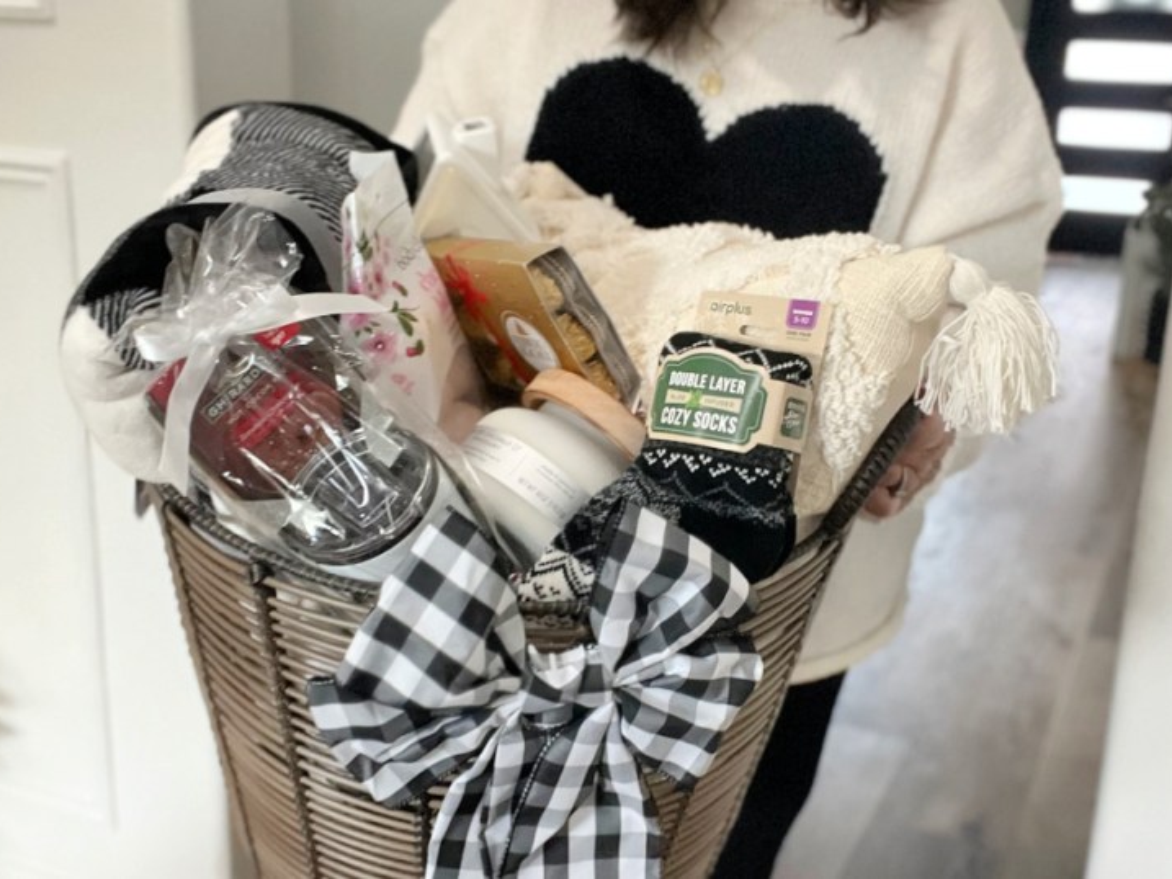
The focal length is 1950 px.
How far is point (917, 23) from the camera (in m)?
1.666
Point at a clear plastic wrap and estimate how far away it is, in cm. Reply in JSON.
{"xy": [283, 406], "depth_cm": 116.9}
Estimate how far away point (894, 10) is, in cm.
166.3
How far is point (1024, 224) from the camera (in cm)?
169.9
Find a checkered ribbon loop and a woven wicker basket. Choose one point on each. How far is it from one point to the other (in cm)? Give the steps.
Checkered ribbon loop: pixel (543, 704), depth ≈ 115.1 cm
Woven wicker basket: pixel (316, 633), depth ≈ 118.1 cm
Gap in the image plane ≈ 14.5 cm
Depth gap = 118.1 − 115.1 = 3.0 cm
Total distance = √(gap in the image plane² + depth gap²) = √(14.5² + 3.0²) = 14.8 cm
